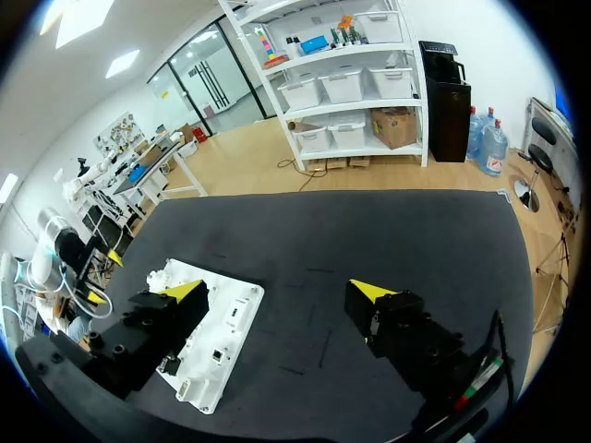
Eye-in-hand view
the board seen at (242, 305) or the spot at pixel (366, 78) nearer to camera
the board seen at (242, 305)

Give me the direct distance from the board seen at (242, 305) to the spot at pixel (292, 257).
4.6 inches

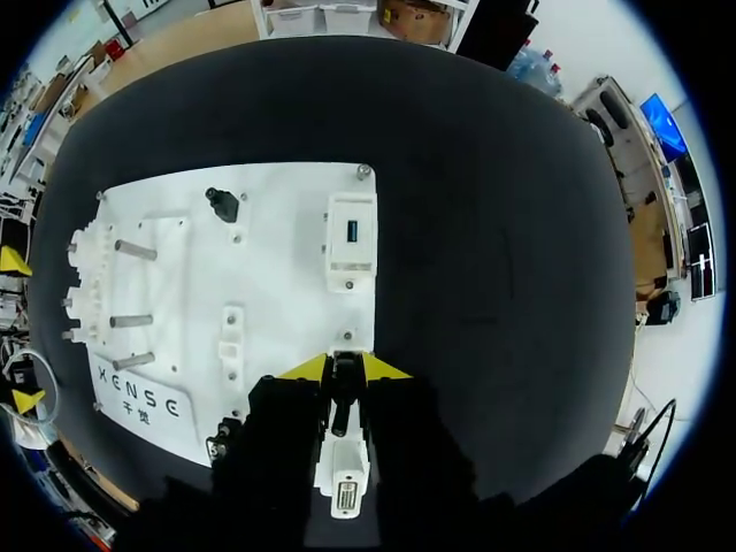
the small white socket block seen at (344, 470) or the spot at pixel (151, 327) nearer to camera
the small white socket block seen at (344, 470)

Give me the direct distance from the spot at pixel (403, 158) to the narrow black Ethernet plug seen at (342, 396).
6.6 inches

